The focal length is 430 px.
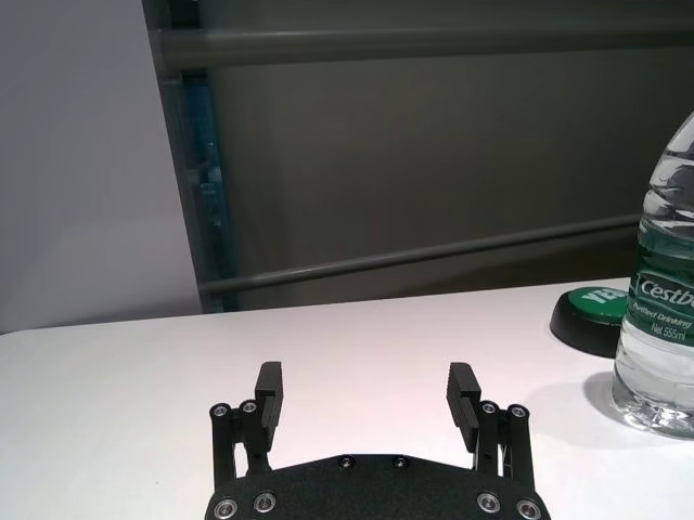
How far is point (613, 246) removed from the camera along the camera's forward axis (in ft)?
3.508

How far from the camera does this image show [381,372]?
14.51 inches

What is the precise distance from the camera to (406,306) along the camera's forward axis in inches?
19.26

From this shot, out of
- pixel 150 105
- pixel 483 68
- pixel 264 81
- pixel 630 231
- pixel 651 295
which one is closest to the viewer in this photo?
pixel 651 295

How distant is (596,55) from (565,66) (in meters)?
0.074

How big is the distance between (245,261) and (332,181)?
9.82 inches

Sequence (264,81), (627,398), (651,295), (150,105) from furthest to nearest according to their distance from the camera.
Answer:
(264,81) > (150,105) > (627,398) > (651,295)

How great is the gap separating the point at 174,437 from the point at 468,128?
0.812 m

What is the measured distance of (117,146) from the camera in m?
0.454

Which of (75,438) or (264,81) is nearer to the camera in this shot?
(75,438)

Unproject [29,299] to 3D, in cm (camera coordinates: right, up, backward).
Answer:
(-36.1, -4.6, -48.4)

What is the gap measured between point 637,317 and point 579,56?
0.830 metres

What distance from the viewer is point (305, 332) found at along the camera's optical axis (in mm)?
447

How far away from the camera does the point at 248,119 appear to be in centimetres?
81.1

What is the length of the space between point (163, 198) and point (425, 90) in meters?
0.591

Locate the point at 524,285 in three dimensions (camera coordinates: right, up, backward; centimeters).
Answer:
(45.7, -6.6, -107.0)

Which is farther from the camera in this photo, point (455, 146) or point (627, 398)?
point (455, 146)

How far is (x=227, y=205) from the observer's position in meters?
0.858

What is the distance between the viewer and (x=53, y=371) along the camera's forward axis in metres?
0.406

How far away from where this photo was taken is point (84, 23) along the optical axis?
412mm

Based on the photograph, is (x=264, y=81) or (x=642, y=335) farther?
(x=264, y=81)

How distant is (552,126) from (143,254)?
86.5 centimetres

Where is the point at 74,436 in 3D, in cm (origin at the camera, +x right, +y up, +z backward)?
(-20.3, -13.4, -31.8)
